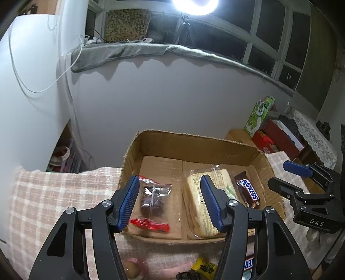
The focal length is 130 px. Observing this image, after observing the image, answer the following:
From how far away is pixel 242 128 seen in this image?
2.884 ft

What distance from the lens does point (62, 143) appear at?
0.542 m

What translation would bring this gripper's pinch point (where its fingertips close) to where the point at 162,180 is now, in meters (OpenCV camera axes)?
(-0.013, 0.032, 0.095)

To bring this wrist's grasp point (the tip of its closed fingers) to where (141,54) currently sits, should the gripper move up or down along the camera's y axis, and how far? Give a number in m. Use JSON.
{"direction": "up", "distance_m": 0.380}

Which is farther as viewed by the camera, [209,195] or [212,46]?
[212,46]

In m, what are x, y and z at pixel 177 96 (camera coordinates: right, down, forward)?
(0.038, -0.221, 0.601)

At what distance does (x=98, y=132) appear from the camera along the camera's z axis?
633 mm

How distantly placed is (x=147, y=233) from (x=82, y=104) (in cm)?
60.1

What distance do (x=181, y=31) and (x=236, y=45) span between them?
107.1 centimetres

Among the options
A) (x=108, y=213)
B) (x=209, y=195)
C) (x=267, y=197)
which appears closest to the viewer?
(x=108, y=213)

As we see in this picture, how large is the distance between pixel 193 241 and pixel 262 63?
2.060m

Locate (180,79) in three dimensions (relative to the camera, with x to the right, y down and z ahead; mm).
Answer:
(45, -284, 545)

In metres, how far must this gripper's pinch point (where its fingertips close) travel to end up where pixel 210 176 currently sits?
0.092

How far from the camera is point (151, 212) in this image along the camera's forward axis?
0.533ft

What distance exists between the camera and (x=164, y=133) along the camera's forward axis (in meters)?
0.231

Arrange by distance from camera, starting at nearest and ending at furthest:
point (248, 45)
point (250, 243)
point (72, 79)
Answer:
point (250, 243)
point (72, 79)
point (248, 45)

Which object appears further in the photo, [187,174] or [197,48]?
[197,48]

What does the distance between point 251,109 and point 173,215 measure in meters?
0.876

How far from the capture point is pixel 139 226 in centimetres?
15.9

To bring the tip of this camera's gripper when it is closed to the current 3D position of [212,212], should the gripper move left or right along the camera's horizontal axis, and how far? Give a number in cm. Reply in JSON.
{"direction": "right", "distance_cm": 2.9}

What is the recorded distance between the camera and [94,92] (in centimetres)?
48.7

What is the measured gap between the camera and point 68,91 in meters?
0.434

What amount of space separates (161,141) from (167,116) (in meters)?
0.450

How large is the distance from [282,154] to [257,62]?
1.617 m

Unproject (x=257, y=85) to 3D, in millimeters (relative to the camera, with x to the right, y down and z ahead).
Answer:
(545, -359, 631)

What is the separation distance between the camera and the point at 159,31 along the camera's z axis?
0.787 m

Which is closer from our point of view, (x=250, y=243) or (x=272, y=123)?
(x=250, y=243)
